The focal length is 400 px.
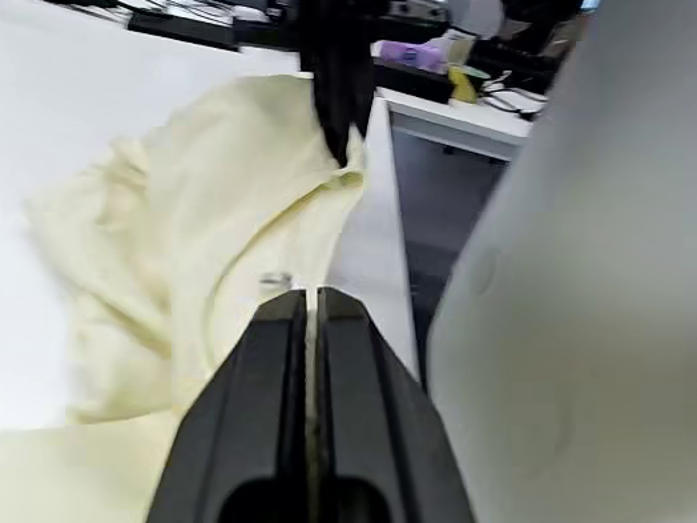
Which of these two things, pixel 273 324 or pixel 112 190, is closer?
pixel 273 324

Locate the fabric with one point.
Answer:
[209,210]

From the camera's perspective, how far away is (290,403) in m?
0.062

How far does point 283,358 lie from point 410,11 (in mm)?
230

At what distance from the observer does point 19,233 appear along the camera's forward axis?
0.241 m

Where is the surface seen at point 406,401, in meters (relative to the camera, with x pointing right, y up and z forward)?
(0.009, -0.022, 0.062)

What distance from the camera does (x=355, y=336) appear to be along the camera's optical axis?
0.073 m

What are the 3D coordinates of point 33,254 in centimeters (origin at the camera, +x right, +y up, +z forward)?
(-18.2, 0.4, 23.0)

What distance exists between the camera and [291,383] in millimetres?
65

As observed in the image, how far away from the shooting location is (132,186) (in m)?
0.247

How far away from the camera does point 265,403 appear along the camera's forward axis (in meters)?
0.061

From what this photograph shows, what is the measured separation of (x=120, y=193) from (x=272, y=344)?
0.222 m

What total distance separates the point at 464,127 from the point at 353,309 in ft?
2.567

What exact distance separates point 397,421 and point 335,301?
3.0 cm

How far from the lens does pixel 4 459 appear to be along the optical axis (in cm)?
13.2

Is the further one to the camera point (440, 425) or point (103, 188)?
point (103, 188)

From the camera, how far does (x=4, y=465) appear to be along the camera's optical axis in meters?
0.131
